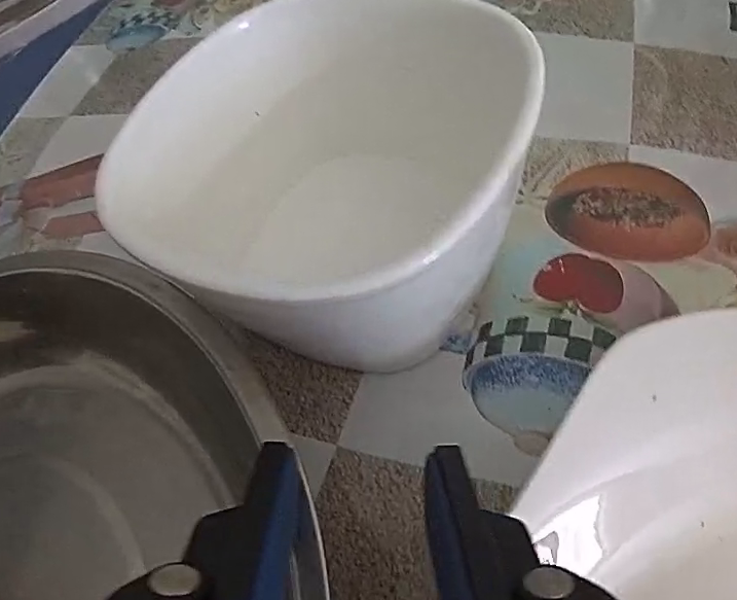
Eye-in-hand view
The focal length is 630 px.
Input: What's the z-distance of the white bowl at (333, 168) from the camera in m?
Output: Looks like 0.223 m.
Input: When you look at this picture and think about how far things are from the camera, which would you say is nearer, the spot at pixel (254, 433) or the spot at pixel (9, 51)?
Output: The spot at pixel (254, 433) is nearer the lens.
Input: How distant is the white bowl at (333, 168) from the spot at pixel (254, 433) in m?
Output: I get 0.116 m.
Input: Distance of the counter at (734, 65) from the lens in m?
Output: About 0.211 m.
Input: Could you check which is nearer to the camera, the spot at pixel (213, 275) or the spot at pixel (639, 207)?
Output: Looks like the spot at pixel (213, 275).
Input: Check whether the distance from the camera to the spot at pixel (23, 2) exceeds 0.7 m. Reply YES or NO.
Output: NO
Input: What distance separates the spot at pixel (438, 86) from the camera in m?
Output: It's 0.181 m away.
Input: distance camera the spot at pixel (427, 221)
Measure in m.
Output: 0.200 m or so.
